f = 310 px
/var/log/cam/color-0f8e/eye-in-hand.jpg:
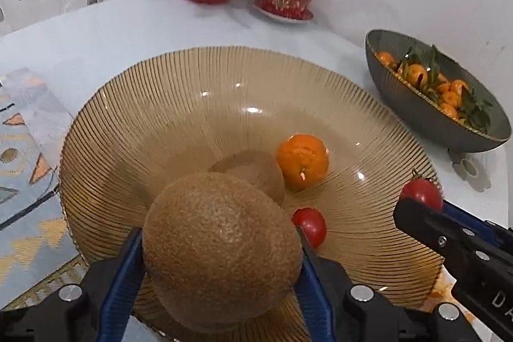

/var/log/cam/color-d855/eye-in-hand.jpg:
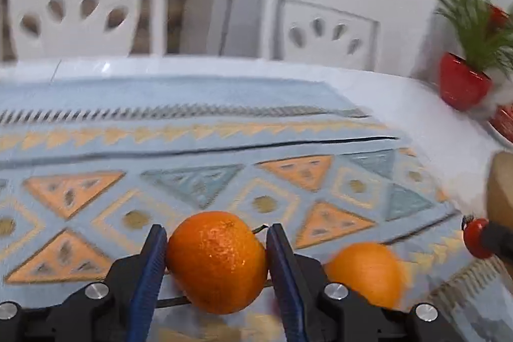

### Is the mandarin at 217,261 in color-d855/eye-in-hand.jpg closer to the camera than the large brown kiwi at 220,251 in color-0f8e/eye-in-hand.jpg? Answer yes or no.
No.

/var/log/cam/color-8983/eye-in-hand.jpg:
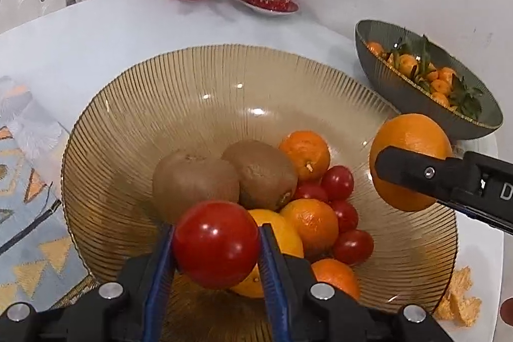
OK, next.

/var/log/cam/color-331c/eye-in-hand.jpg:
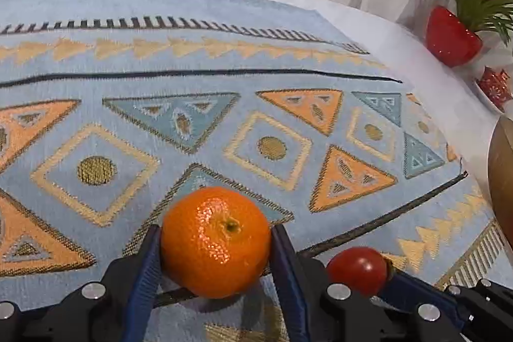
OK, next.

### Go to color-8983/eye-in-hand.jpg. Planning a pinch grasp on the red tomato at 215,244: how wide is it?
31 mm.

